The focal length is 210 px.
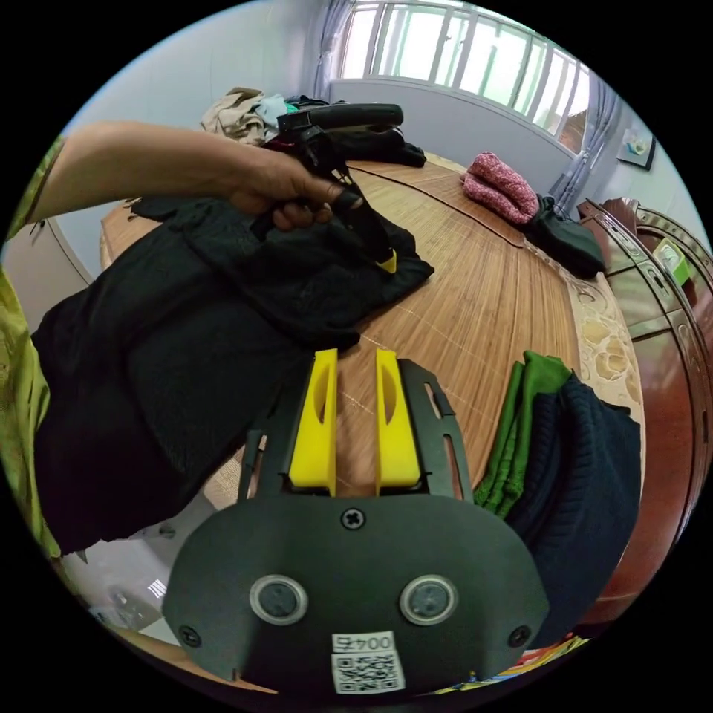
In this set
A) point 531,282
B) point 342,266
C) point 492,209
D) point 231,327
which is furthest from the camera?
point 492,209

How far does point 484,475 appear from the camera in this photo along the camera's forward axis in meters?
0.199

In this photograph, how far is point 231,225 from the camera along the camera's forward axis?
12.61 inches

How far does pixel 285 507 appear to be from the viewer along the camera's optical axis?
0.045 meters

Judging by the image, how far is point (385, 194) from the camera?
47.2 centimetres

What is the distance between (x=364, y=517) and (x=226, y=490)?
20.5 cm

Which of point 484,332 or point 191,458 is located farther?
point 484,332

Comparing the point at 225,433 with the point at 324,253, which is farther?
the point at 324,253

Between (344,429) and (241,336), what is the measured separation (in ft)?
0.541

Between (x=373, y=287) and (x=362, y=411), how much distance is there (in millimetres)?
160

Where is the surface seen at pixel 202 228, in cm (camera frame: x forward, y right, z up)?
(31.2, -33.4, 28.2)

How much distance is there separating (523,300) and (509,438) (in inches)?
12.99

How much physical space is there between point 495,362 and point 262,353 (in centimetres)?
32.2

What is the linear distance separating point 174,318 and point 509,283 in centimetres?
64.0

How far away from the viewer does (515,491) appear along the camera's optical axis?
0.468 ft

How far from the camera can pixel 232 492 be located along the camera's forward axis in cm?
16.3

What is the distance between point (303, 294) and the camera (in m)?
0.252

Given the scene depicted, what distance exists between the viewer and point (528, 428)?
0.183 meters

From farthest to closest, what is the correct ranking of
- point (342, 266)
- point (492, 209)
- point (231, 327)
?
point (492, 209)
point (342, 266)
point (231, 327)

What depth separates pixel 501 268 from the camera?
15.55 inches

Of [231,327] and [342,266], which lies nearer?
[231,327]

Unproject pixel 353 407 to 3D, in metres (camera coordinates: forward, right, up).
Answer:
(0.217, -0.006, -0.050)

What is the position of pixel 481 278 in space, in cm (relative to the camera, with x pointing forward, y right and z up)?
(35.8, 25.1, 16.6)
